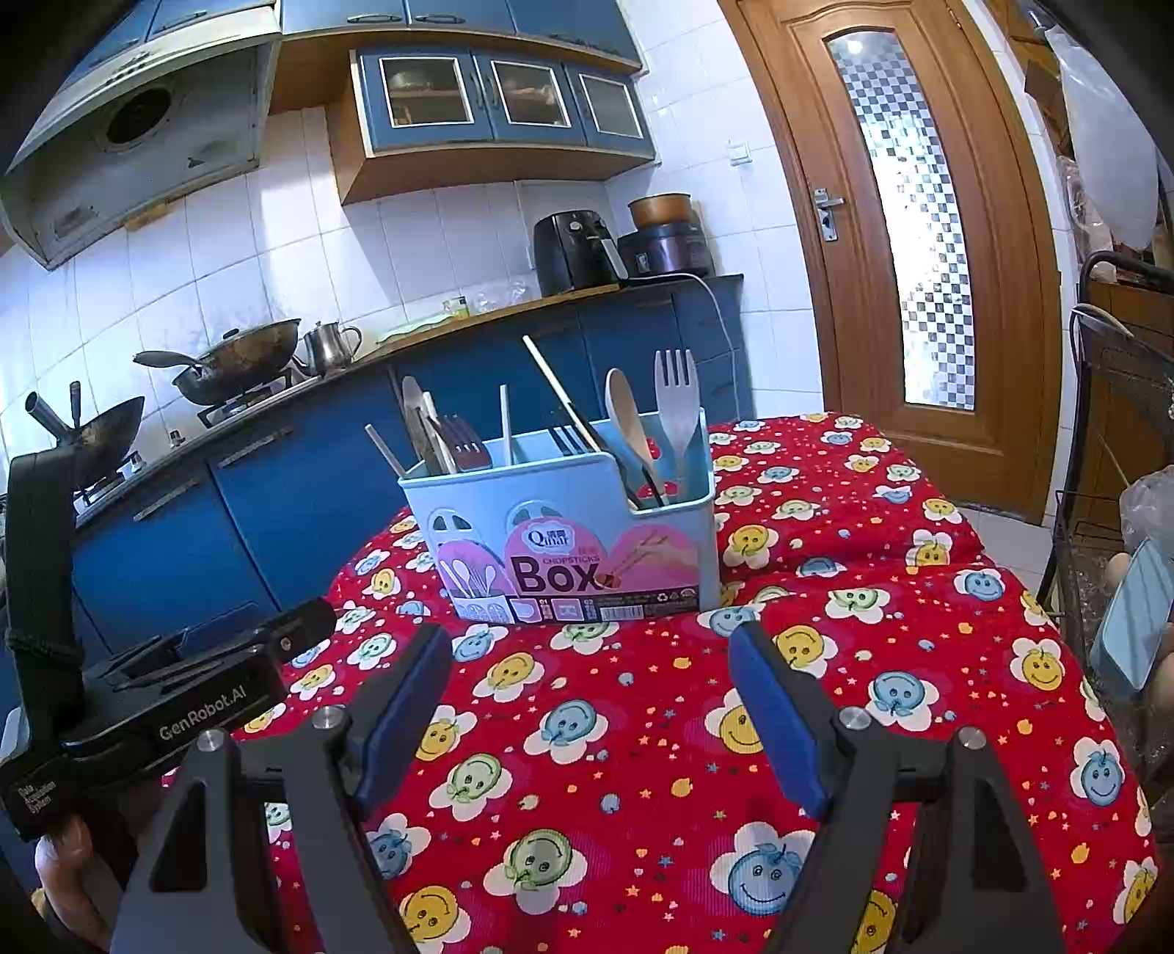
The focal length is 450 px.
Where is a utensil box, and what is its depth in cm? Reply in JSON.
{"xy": [544, 538], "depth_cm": 25.2}
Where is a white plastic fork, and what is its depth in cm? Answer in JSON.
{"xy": [674, 372], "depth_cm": 26.4}
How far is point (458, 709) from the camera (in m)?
0.227
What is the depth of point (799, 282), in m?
1.247
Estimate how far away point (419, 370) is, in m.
0.774
